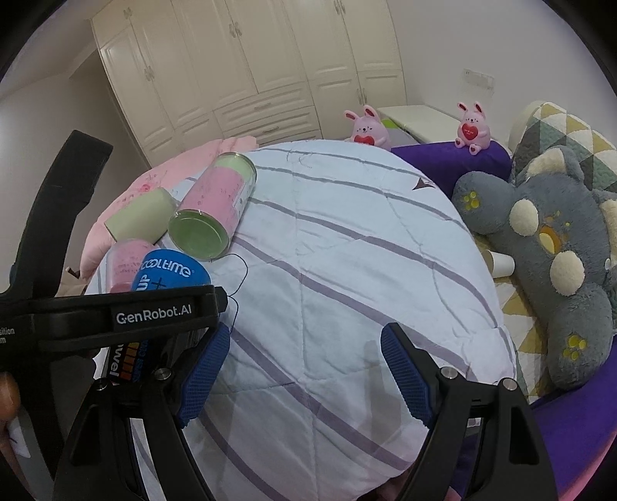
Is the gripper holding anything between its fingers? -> No, its fingers are open with nothing between them.
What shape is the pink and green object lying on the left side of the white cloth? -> It is shaped like a cylinder.
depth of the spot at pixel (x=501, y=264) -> Maybe 16.5 inches.
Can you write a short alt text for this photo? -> A black gripper reaches over a white striped cloth in a bedroom-like space with stuffed toys and tall white cabinets.
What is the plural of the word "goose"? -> Geese
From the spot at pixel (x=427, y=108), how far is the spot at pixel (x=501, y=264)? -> About 52.1 inches, straight-line.
